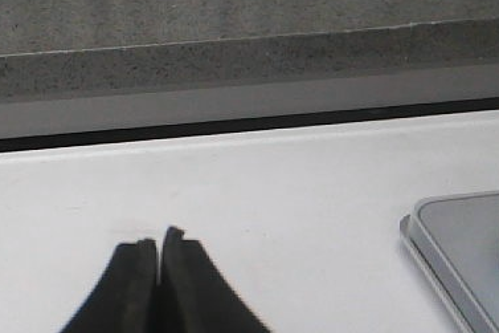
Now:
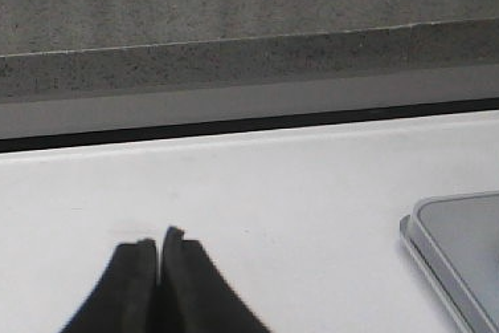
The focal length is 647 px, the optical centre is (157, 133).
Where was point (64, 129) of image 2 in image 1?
[63, 129]
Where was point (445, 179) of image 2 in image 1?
[445, 179]
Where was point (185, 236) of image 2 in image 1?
[185, 236]
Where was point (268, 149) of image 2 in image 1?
[268, 149]
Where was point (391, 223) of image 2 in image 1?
[391, 223]
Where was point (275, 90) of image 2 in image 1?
[276, 90]
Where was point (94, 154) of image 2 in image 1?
[94, 154]
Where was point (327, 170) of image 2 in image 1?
[327, 170]
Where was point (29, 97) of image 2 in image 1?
[29, 97]
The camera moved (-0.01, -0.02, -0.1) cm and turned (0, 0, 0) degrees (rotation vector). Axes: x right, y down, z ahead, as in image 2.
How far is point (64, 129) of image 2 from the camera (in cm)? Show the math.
Same point in image 1: (63, 129)
Lens distortion: small
Without the rotation = (63, 129) rotated by (0, 0, 0) degrees = (63, 129)
Disparity in x = 63 − 64 = -1 px, too small to triangulate
Depth ≈ 58.4 cm
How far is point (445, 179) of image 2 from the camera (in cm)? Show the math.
Same point in image 1: (445, 179)
Lens distortion: small
Without the rotation = (445, 179) rotated by (0, 0, 0) degrees = (445, 179)
Disparity in x = 445 − 445 = 0 px, too small to triangulate
Depth ≈ 52.9 cm
